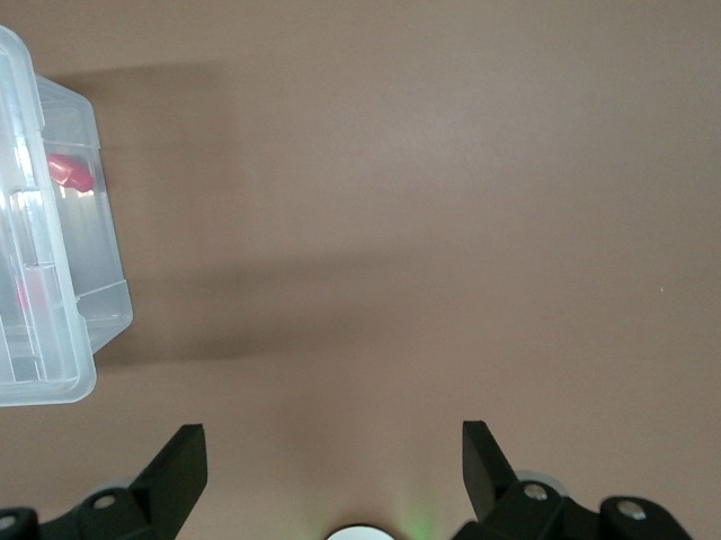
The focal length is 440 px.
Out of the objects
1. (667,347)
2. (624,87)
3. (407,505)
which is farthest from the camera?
(407,505)

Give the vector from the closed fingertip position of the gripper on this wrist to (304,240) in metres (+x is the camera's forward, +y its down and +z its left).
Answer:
(0.458, -0.105, 0.073)

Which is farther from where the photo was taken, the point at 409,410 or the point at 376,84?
the point at 409,410

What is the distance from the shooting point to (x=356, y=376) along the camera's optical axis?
2.162 ft

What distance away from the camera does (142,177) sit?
0.614 metres

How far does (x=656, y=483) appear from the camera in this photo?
2.207ft

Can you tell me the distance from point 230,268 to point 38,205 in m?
0.250

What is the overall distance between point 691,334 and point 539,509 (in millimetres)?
684

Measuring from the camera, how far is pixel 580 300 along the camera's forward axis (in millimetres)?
622

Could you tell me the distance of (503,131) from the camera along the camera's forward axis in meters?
0.581

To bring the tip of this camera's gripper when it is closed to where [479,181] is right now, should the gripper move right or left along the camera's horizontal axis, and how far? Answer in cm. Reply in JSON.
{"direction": "right", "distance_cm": 16.9}

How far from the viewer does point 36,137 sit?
41.5 cm

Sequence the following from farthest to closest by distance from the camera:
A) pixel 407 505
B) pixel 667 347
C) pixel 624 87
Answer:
pixel 407 505 > pixel 667 347 > pixel 624 87

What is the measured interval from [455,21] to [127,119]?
461 mm

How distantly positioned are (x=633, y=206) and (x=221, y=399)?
664mm

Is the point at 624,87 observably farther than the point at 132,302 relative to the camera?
No

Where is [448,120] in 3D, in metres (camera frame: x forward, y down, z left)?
(0.582, -0.202, -0.114)

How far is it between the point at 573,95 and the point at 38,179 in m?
0.629

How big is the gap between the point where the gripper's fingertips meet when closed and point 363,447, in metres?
0.561

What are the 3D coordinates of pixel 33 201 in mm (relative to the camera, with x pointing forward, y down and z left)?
(430, -70, 329)

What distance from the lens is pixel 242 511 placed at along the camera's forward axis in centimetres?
71.5

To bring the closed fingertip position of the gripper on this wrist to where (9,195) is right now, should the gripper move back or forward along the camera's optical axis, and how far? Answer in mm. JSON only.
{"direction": "forward", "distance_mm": 266}

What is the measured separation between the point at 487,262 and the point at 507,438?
0.279m

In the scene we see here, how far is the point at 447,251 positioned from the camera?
61.6 cm

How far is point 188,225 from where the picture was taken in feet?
2.050

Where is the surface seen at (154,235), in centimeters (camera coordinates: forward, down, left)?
(63.0, -5.2, 30.3)
